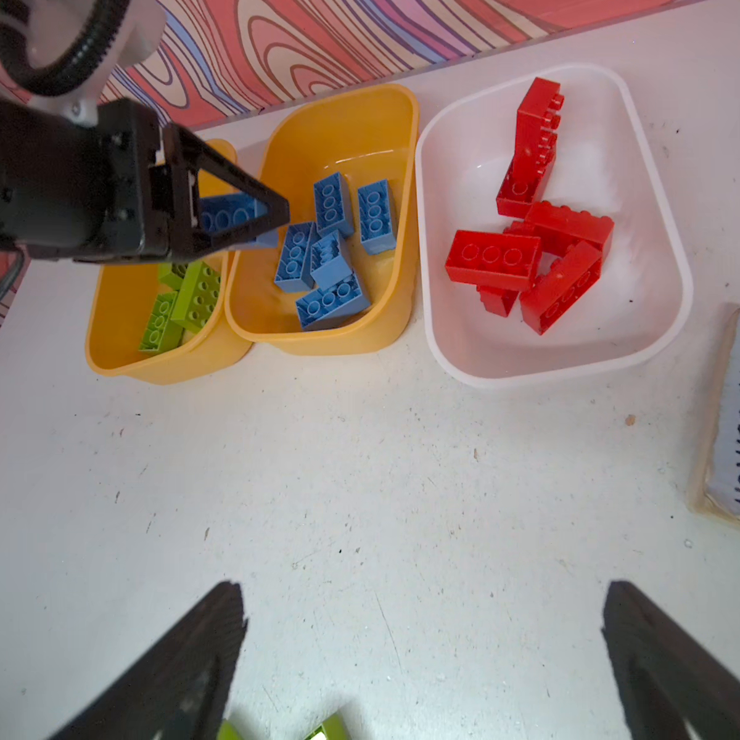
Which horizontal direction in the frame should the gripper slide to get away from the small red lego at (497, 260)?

Left.

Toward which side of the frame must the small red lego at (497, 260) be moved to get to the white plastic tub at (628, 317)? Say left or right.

Right.

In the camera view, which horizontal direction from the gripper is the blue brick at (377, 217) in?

Left.

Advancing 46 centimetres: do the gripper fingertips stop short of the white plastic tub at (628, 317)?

Nope.

